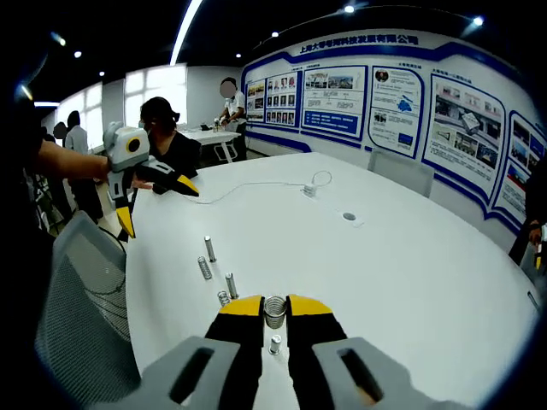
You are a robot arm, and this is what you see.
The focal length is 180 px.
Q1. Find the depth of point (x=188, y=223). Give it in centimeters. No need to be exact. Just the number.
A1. 45

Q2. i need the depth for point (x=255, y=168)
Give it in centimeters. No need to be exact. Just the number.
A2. 85

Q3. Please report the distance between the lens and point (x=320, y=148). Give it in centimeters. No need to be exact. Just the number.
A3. 266

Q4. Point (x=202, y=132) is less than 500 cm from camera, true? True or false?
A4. True

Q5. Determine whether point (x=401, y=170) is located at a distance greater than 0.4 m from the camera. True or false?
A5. True

